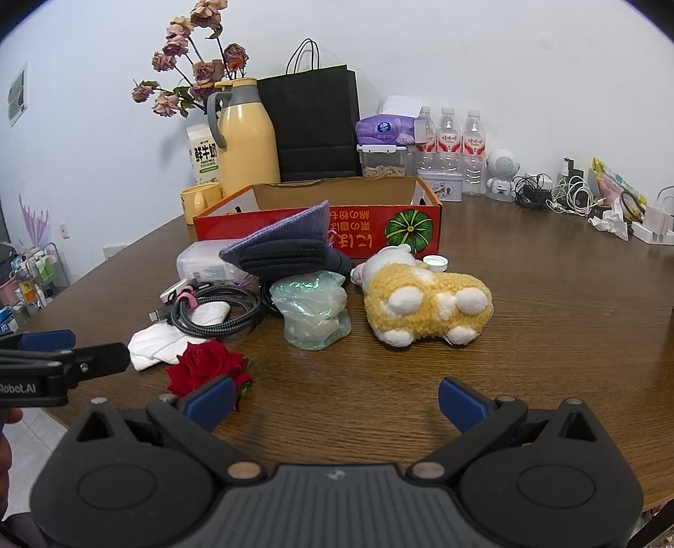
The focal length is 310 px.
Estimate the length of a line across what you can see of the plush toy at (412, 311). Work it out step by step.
True span ≈ 6.3 cm
Edge pixels: (396, 346), (432, 271)
Span in the image = √((432 − 396)² + (346 − 271)²) = 83 px
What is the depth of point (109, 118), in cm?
82.7
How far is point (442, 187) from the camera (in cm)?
63.8
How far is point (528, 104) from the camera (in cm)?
56.9
